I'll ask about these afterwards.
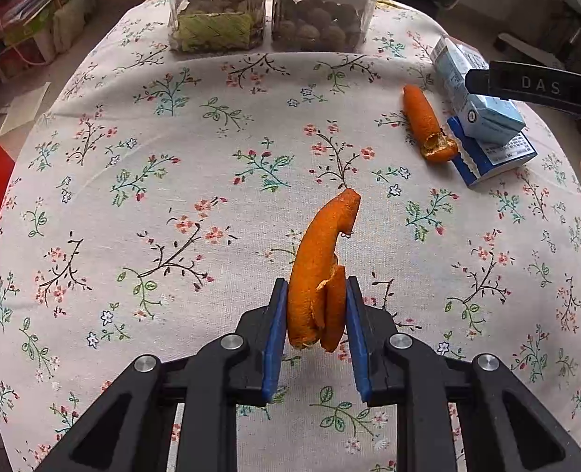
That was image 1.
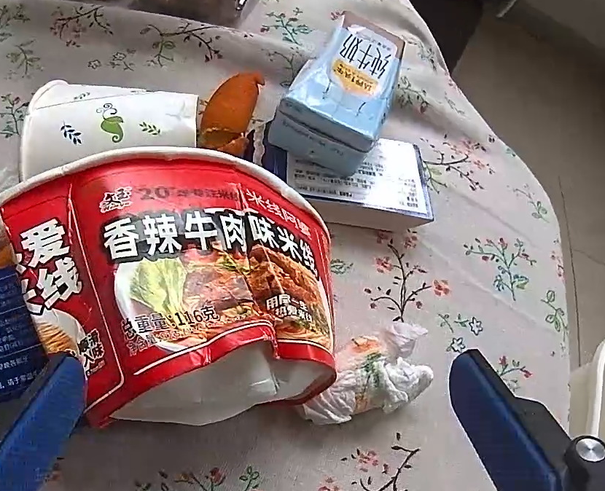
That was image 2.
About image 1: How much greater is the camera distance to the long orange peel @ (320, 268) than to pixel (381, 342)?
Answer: ~1.2 inches.
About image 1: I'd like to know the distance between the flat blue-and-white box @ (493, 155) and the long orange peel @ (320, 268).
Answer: ~7.4 inches.
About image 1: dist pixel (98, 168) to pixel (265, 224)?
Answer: ~5.3 inches.
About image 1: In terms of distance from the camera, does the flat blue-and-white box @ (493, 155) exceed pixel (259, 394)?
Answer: Yes.
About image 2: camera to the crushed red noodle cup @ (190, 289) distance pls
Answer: ~5.2 inches.
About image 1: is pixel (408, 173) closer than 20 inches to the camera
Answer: Yes.
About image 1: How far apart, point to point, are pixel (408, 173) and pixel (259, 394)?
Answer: ~7.0 inches.
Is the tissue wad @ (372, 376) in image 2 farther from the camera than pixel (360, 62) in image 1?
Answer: No.
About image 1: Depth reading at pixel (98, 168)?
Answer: ~6.9 inches.
